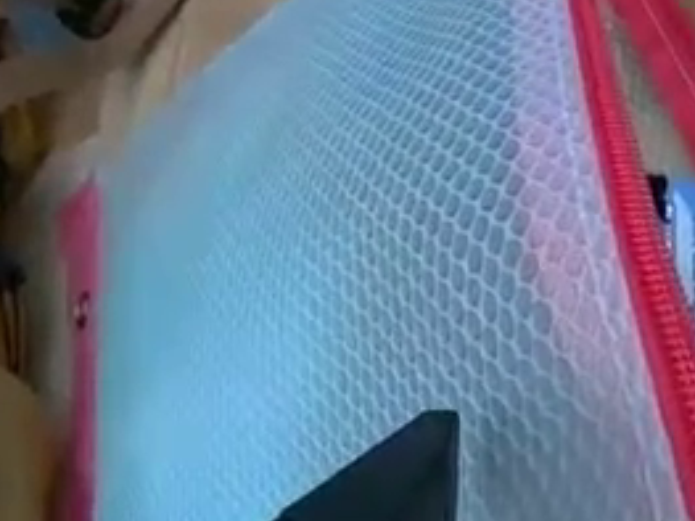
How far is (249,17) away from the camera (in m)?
0.35

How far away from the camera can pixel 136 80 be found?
0.38m

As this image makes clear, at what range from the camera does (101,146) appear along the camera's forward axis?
1.235 ft

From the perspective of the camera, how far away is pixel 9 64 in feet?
1.15

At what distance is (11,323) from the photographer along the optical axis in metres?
0.33

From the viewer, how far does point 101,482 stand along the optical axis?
0.24 m

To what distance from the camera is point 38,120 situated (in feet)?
1.29

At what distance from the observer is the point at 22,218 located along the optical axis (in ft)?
1.20

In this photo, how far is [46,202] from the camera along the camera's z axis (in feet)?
1.23
